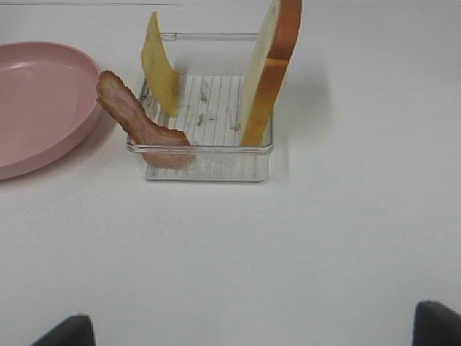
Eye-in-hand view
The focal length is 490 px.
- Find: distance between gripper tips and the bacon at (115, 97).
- 35.6 centimetres
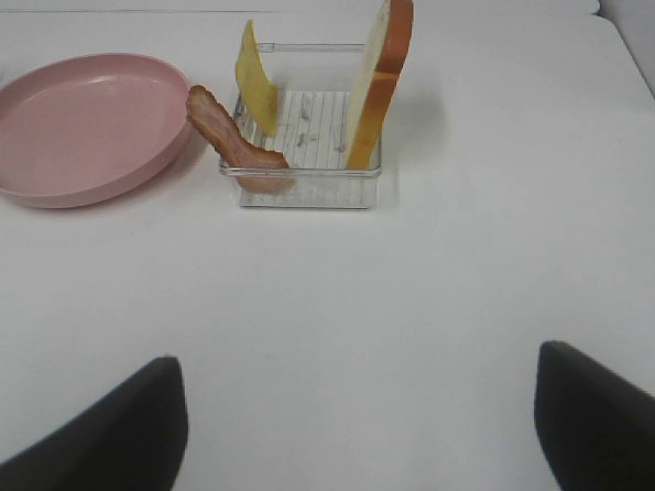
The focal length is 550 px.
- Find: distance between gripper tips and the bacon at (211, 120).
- 35.8 centimetres
